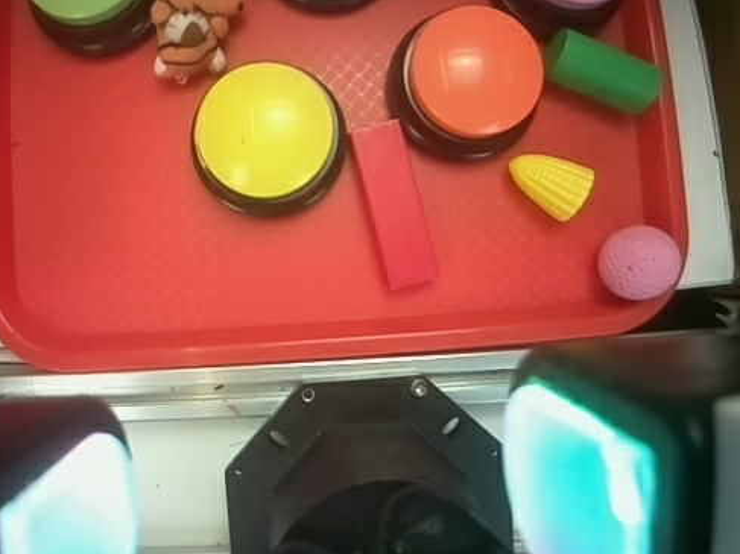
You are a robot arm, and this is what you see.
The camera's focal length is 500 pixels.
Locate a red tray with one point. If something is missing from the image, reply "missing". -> (93, 287)
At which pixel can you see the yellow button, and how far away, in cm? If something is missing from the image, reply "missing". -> (266, 131), 25.6 cm
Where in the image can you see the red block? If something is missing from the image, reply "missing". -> (395, 204)
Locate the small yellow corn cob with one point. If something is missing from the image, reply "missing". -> (552, 185)
